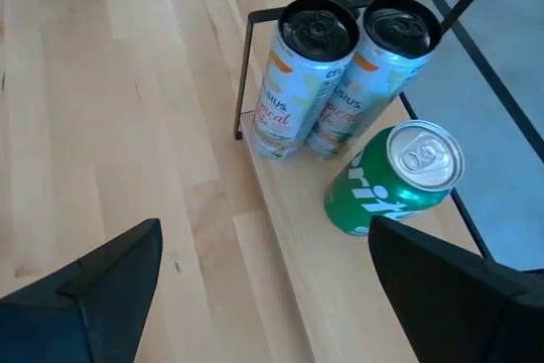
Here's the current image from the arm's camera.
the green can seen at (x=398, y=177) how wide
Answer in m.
Approximately 0.064 m.
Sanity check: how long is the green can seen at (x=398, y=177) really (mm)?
Approximately 123 mm.
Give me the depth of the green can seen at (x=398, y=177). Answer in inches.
Approximately 8.7 in.
